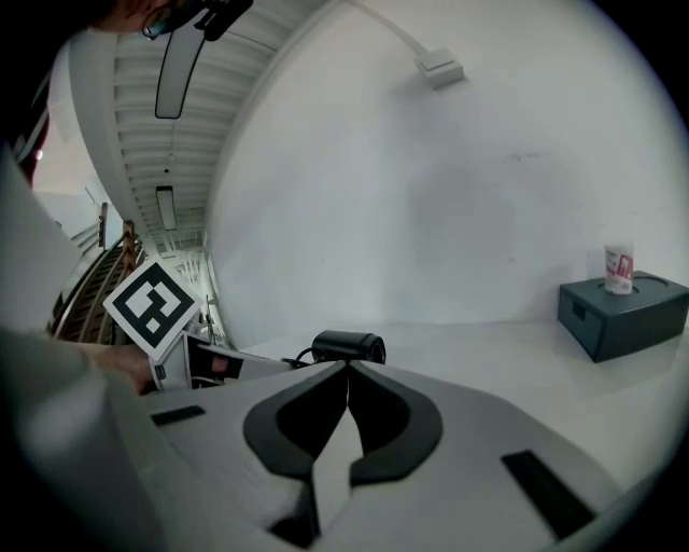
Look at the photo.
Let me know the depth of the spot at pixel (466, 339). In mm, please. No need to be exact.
Estimated at 260 mm.
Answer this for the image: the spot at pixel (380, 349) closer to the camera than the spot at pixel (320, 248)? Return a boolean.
True
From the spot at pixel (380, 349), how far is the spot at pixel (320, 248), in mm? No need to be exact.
roughly 381 mm
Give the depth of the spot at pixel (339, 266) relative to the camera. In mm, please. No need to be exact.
Around 495 mm.
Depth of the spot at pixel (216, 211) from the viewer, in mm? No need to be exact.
I'd say 1406 mm.
